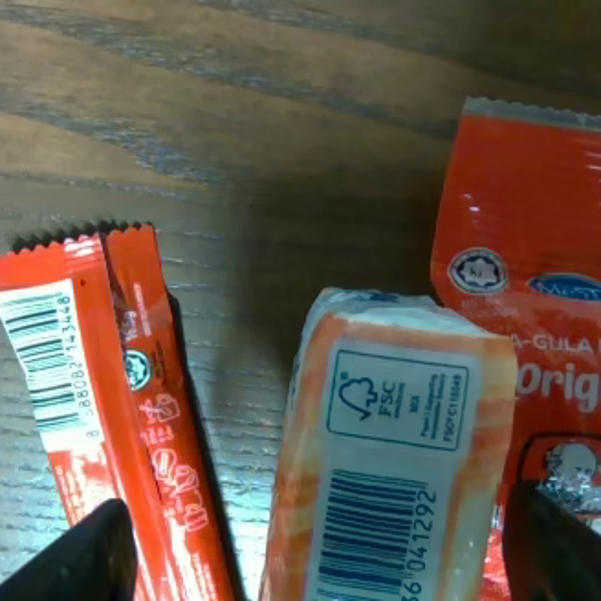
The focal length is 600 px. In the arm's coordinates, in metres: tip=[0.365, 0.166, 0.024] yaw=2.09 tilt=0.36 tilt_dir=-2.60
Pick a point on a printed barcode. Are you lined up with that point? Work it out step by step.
Printed barcode: pixel (361, 574)
Where the gripper would land: (304, 545)
Offset right in the image ≈ 0.007 m
Offset up in the image ≈ 0.005 m (measured in the arm's xy plane; from this camera angle, the point appears below the landing spot)
Image right, in the arm's axes = (cos(yaw), sin(yaw)) = (cos(2.09), sin(2.09)) = (-0.496, 0.868)
Image up, in the arm's axes = (-sin(yaw), cos(yaw)) = (-0.868, -0.496)
Move = offset right × image right + offset up × image up = 0.007 × (-0.496, 0.868) + 0.005 × (-0.868, -0.496) = (-0.008, 0.004) m
Goal = tip + move = (0.365, 0.166) + (-0.008, 0.004) = (0.357, 0.170) m
Distance to move = √((-0.008)² + 0.004²) = 0.009 m
Lined up (within 0.02 m)? 0.009 < 0.02, so yes
